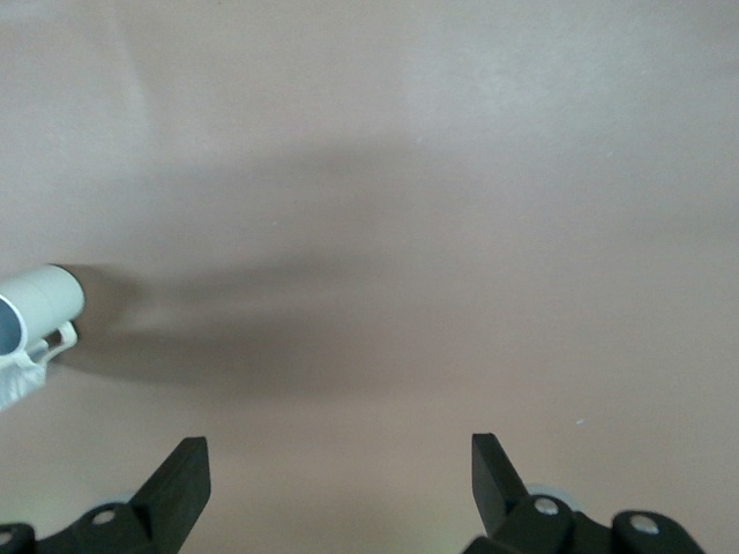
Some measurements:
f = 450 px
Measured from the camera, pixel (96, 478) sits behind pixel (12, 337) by 21.1 cm.
